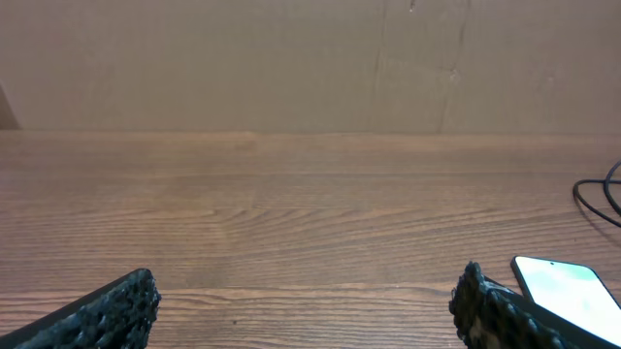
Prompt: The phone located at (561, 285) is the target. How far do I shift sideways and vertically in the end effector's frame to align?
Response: 0.243 metres to the right, then 0.157 metres down

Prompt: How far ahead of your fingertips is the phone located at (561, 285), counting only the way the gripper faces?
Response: approximately 0.154 metres

